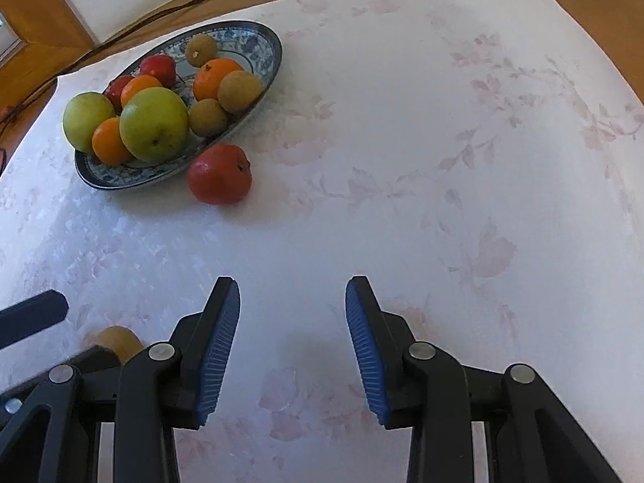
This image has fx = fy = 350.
How far is the blue patterned plate at (248, 42) from the orange at (208, 80)? In cm, please. Format: JSON
=> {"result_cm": 7.5}
Jaw opening for the red fruit at (220, 179)? In cm, please. Format: JSON
=> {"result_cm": 3.2}
The orange at (208, 80) is how far from the camera? In cm, please. Format: JSON
=> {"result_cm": 20.0}
In this picture, how far from the camera is the blue patterned plate? In cm, please. Format: JSON
=> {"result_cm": 25.2}
